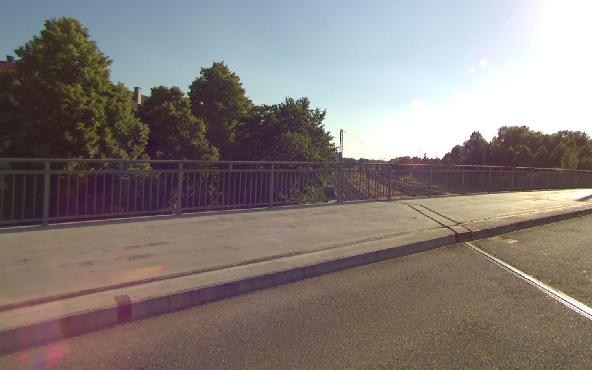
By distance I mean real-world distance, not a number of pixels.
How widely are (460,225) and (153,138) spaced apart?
3552 centimetres

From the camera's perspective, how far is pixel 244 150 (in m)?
34.1

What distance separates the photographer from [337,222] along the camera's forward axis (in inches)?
318

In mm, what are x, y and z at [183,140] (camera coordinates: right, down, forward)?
(-11286, -4343, 40032)

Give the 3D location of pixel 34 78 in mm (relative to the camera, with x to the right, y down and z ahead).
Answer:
(-16457, -6521, 25489)

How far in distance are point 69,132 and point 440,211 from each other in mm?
25077

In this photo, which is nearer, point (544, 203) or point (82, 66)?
point (544, 203)

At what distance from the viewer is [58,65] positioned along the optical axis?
27228 millimetres

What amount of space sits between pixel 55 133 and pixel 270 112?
1668 cm

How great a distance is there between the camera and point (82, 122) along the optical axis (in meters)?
26.6

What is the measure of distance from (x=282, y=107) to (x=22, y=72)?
65.4 feet

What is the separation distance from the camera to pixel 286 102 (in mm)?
38852

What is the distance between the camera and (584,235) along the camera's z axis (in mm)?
8011

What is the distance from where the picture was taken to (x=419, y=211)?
32.8 ft

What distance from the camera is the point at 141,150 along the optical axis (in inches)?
1512

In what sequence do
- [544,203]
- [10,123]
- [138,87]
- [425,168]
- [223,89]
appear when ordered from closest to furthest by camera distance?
[544,203]
[425,168]
[10,123]
[223,89]
[138,87]

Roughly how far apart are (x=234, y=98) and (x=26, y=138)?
25.5 meters

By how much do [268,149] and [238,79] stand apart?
64.5ft

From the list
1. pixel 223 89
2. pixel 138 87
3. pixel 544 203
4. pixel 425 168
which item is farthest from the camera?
pixel 138 87

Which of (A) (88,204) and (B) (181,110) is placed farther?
(B) (181,110)

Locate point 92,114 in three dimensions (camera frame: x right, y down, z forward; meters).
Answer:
(-13.56, -4.55, 26.92)

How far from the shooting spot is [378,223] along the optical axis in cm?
804

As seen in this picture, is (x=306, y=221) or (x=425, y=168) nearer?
(x=306, y=221)
